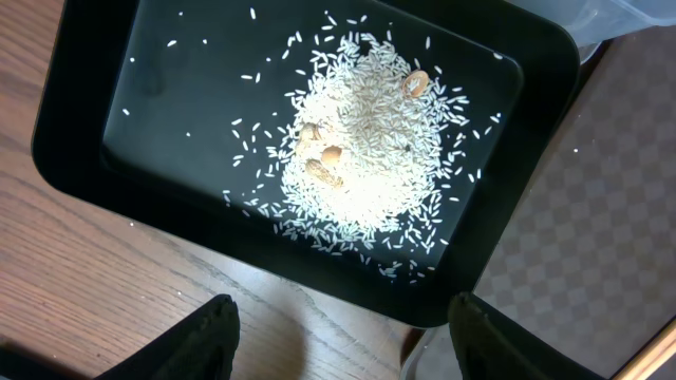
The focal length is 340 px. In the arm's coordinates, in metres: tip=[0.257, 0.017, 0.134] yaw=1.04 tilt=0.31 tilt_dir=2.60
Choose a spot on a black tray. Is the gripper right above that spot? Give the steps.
Black tray: at (109, 169)
Spot straight below the gripper: (338, 209)
Offset right in the image: about -0.158 m
Offset up in the image: about 0.026 m
Image right, in the arm's axes = (cos(yaw), sin(yaw)) = (cos(1.04), sin(1.04)) = (0.506, 0.862)
Image up, in the arm's axes = (-sin(yaw), cos(yaw)) = (-0.862, 0.506)
Move = offset right * image right + offset up * image up = -0.158 * (0.506, 0.862) + 0.026 * (-0.862, 0.506) = (-0.102, -0.123) m
Goal = tip + move = (0.257, 0.017) + (-0.102, -0.123) = (0.155, -0.106) m
Distance to move = sqrt((-0.102)^2 + (-0.123)^2) = 0.160 m
Lined up (within 0.02 m)? 0.160 >= 0.02, so no
